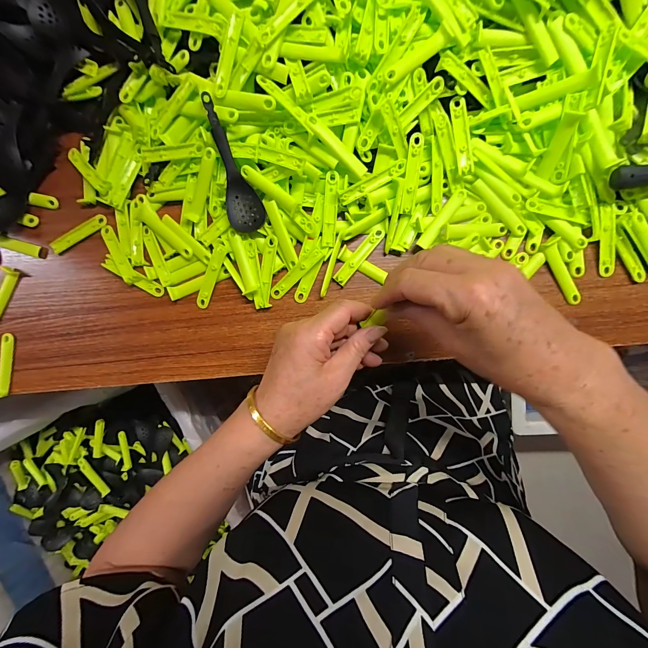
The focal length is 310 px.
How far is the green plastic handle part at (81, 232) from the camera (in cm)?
36.7
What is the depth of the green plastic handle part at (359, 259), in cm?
34.3
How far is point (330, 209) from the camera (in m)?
0.330
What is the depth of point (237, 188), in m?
0.316
